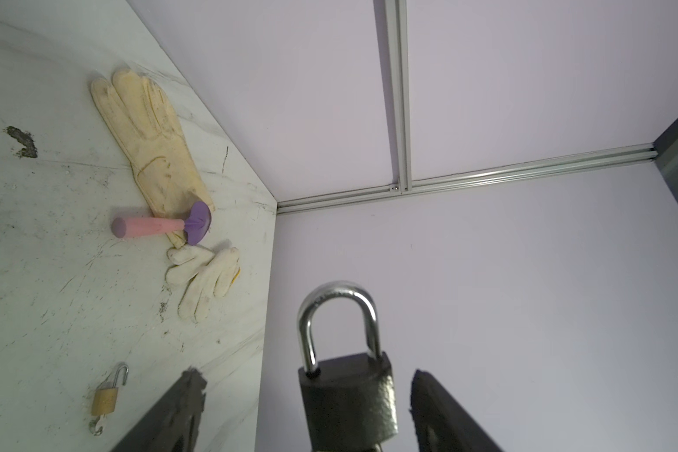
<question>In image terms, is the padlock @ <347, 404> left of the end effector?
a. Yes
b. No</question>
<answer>b.</answer>
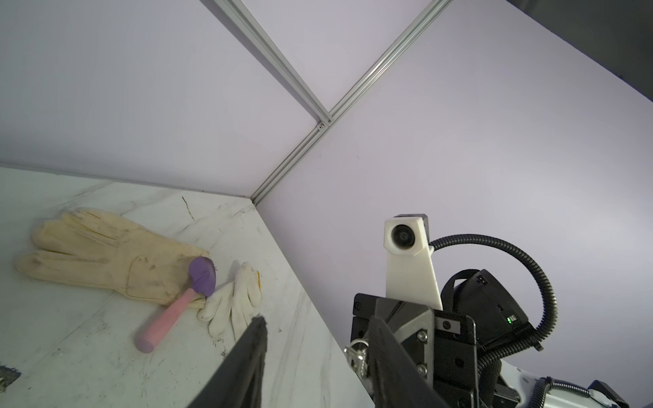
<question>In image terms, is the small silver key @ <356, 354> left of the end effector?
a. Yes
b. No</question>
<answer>b.</answer>
